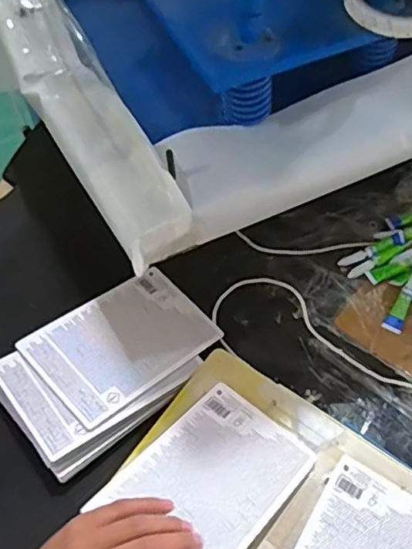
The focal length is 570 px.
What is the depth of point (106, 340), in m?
0.566
